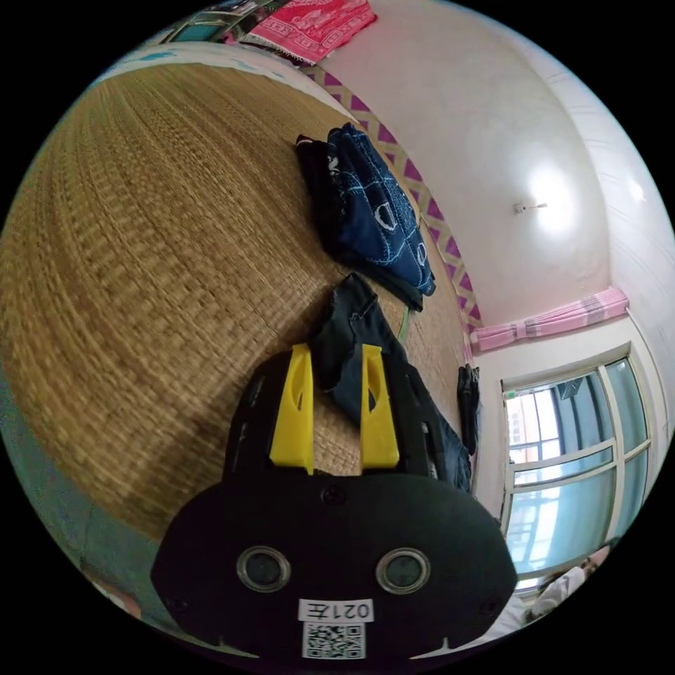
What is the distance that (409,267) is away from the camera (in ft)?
1.223

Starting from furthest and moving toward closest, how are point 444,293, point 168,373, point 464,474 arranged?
1. point 444,293
2. point 464,474
3. point 168,373

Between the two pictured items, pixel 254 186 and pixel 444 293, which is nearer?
pixel 254 186

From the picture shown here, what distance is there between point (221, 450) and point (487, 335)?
2.647 meters

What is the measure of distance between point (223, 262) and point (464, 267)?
2.465 m

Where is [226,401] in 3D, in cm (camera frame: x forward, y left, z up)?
(13.8, 9.0, -4.6)

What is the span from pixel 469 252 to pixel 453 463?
6.931 feet

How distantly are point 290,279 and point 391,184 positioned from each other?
328mm

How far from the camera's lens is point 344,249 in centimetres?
26.9

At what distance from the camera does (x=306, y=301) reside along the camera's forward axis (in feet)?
0.748

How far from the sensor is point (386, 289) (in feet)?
1.349

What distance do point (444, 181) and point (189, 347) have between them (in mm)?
2303

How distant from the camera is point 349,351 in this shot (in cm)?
24.2

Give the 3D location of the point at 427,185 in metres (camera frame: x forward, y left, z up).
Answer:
(1.492, -0.848, 1.553)

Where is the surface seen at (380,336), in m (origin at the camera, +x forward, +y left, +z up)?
(0.322, -0.063, 0.010)

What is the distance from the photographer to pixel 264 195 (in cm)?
20.7

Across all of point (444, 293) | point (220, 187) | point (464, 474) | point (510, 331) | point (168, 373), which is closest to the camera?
point (168, 373)

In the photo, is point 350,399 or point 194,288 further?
point 350,399

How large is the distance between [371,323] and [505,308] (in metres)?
2.663

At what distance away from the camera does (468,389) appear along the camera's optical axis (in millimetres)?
849

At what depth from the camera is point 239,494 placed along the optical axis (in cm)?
4.4

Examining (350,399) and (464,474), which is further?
(464,474)

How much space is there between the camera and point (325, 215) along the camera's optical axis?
0.251m
